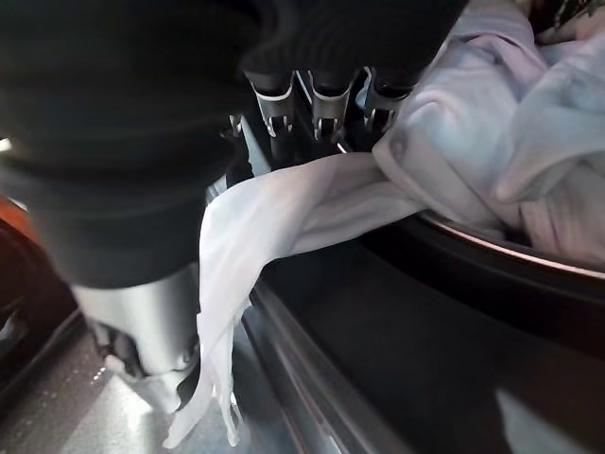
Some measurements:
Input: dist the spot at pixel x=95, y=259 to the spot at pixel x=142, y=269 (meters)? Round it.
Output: Somewhere around 0.01 m.
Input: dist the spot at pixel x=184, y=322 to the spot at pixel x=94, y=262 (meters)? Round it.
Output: Somewhere around 0.03 m.
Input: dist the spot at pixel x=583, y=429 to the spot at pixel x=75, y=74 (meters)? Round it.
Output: Somewhere around 0.15 m.
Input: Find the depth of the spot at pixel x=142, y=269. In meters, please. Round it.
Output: Close to 0.08 m.
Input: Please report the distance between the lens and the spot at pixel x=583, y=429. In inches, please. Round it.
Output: 3 in or so.
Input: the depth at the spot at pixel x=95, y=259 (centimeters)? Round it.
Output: Depth: 7 cm.
